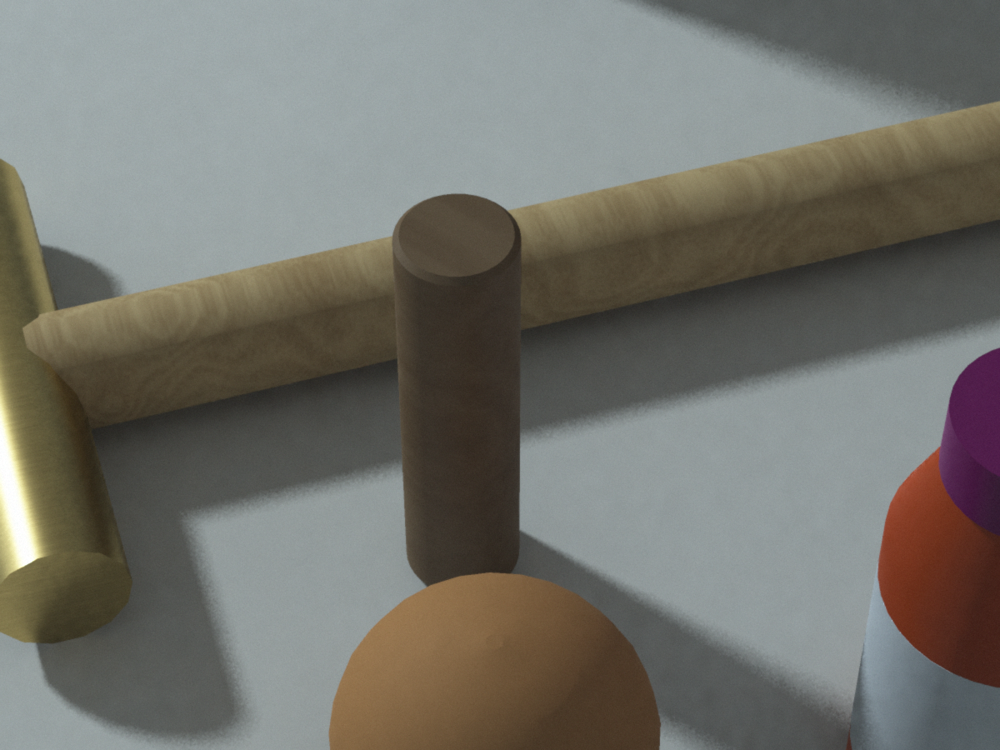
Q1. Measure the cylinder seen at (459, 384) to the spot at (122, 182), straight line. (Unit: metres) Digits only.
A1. 0.150

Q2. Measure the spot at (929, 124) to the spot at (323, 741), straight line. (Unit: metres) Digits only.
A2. 0.186

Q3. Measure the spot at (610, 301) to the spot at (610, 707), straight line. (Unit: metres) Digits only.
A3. 0.131

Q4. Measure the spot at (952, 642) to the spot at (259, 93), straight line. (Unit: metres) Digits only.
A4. 0.248

